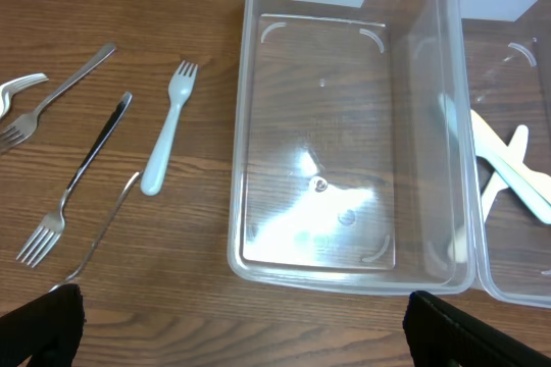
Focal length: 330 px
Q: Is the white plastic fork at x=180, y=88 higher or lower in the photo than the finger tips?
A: Higher.
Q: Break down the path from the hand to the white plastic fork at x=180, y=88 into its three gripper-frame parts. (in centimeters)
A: 7.4 centimeters left, 0.7 centimeters up, 30.7 centimeters forward.
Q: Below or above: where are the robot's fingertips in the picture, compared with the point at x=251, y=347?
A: Above.
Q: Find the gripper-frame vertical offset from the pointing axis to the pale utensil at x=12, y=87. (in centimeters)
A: 1.0 centimeters up.
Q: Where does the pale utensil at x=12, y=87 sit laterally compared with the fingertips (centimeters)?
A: 25.7 centimeters left.
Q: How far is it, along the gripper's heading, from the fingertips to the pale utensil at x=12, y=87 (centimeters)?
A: 29.9 centimeters.
